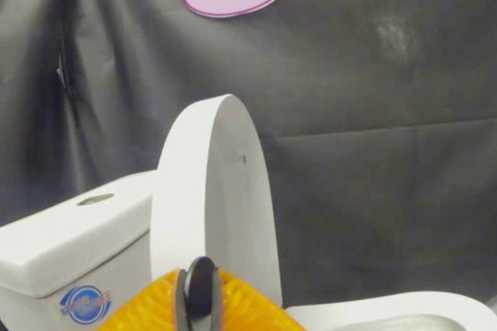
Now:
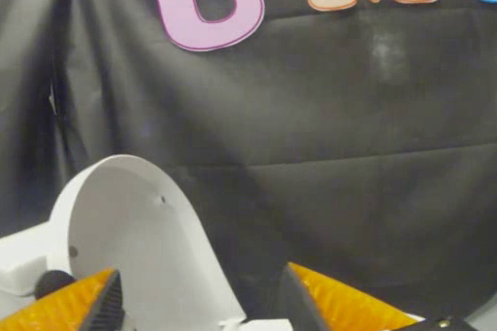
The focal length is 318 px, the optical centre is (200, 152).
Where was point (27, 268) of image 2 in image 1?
[43, 261]
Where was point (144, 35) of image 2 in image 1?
[158, 3]
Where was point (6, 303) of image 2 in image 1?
[17, 305]
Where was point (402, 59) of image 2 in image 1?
[430, 29]
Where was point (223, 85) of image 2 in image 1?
[247, 52]
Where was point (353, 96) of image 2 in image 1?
[385, 65]
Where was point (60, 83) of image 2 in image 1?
[69, 54]
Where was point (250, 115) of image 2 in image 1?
[278, 84]
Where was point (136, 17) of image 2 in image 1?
out of view
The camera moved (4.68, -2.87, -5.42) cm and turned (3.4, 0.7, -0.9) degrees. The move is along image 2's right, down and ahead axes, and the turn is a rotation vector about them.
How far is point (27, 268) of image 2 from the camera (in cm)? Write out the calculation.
Same point in image 1: (43, 261)
Lens distortion: too large to triangulate
Estimated depth ≈ 25.0 cm
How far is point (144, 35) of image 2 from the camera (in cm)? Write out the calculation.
Same point in image 1: (158, 3)
Lens distortion: too large to triangulate
Estimated depth ≈ 80.2 cm
